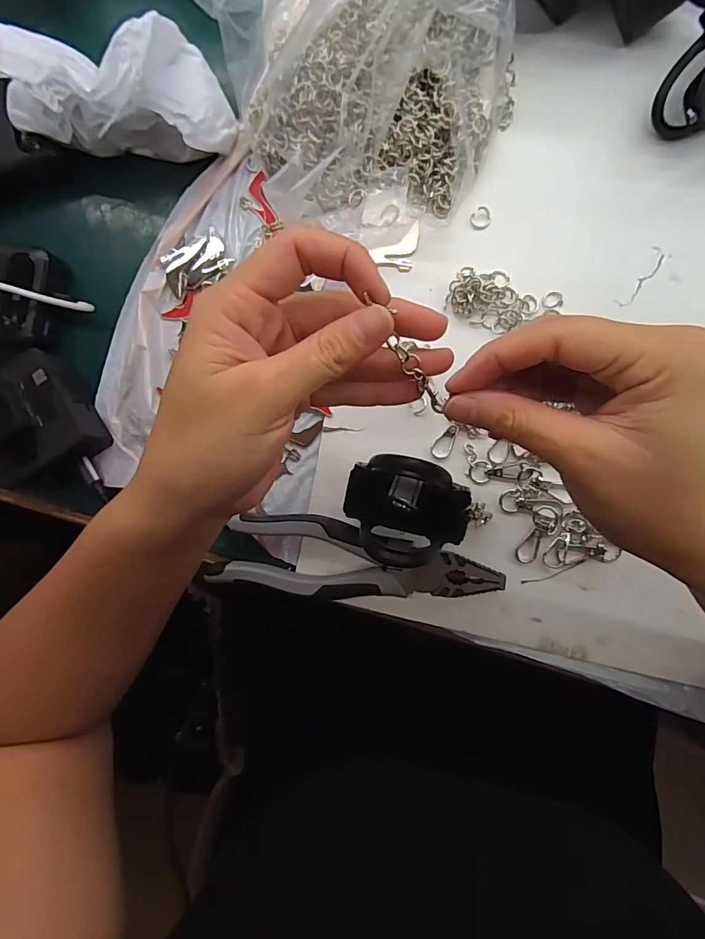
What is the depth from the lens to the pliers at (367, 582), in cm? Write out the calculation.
Edge pixels: (235, 531), (500, 573)
Real size parallel to the image plane ≈ 18.0 cm
Size in pixels = √((500 - 235)² + (573 - 531)²) = 268 px
Focal length ≈ 450 px
Depth = focal length · real size / size in pixels = 450 · 18.0 / 268 = 30.2 cm
